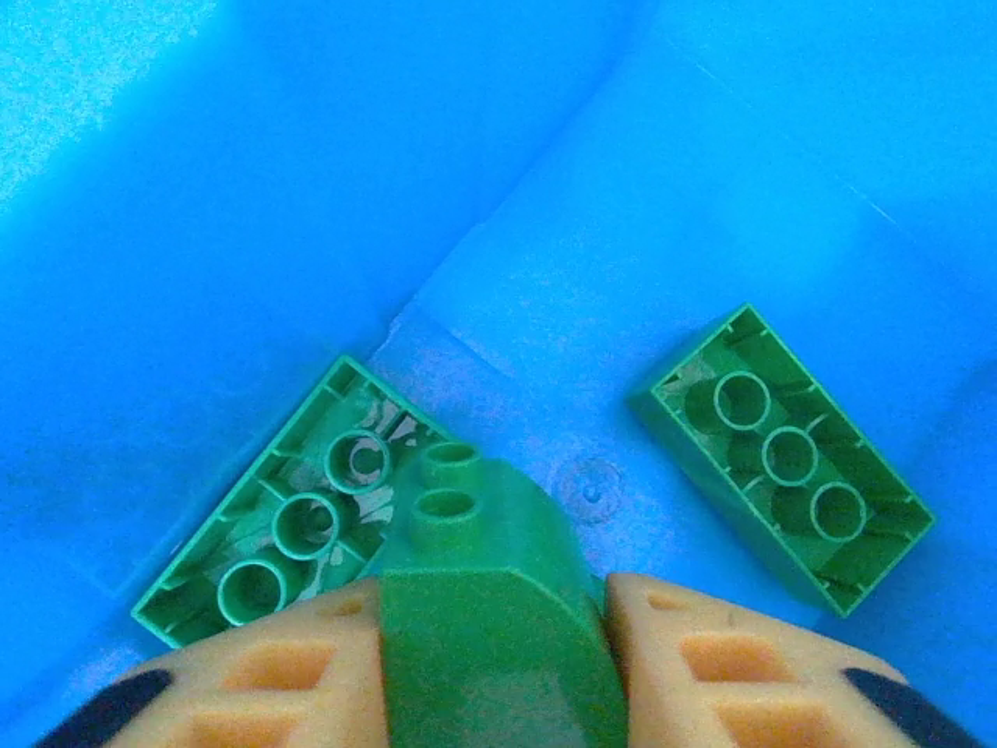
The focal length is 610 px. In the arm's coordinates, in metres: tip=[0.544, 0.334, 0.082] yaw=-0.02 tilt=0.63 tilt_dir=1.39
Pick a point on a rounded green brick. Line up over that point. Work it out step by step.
Rounded green brick: pixel (491, 625)
Spot straight below the gripper: (507, 605)
Gap right in the picture ~ -0.004 m
Gap up in the picture ~ 0.002 m
Picture right, in the arm's axes = (cos(yaw), sin(yaw)) = (cos(-0.02), sin(-0.02)) = (1.000, -0.020)
Picture up, in the arm's axes = (-sin(yaw), cos(yaw)) = (0.020, 1.000)
Move = gap right * picture right + gap up * picture up = -0.004 * (1.000, -0.020) + 0.002 * (0.020, 1.000) = (-0.004, 0.002) m
New position = tip + move = (0.544, 0.334) + (-0.004, 0.002) = (0.540, 0.336) m
Length of the move = sqrt((-0.004)**2 + 0.002**2) = 0.004 m
Lined up before the move (within 0.02 m)? 0.004 < 0.02, so yes
